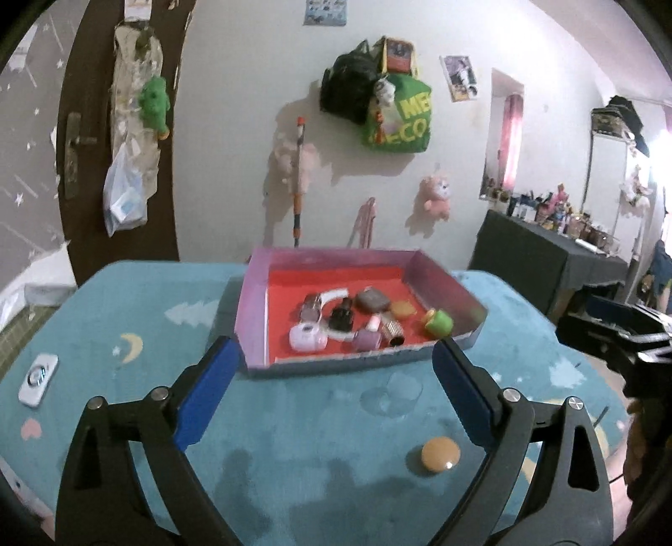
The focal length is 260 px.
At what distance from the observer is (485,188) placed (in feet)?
4.439

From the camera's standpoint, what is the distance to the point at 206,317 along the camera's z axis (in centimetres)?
35.3

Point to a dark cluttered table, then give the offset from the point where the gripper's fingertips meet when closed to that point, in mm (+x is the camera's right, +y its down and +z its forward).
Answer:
(546, 261), offset (1011, -65, 793)

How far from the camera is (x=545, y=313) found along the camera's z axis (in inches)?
35.86

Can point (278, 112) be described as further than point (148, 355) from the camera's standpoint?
Yes

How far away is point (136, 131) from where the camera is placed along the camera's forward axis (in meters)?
0.672

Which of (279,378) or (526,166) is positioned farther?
(526,166)

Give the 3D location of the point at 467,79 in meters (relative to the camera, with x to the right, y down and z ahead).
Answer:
(0.766, -1.077, 1.040)

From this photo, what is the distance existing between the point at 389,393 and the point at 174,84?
1.512m

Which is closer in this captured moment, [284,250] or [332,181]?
[284,250]

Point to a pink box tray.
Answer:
(252, 303)

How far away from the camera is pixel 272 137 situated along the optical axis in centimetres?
112.9

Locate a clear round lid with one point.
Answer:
(393,393)

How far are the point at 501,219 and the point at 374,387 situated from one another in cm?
143.5

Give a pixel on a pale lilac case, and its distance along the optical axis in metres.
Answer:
(308, 338), 0.296 metres

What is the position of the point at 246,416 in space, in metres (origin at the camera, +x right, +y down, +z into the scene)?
(-0.087, 0.149, 0.217)

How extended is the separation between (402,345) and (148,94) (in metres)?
1.153

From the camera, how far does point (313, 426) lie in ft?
0.714

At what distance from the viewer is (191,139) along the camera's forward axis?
1.066 meters

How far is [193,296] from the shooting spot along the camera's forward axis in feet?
1.295

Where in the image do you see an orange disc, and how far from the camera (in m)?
(441, 452), 0.175 m

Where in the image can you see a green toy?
(439, 324)

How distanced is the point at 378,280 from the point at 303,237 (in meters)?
0.934
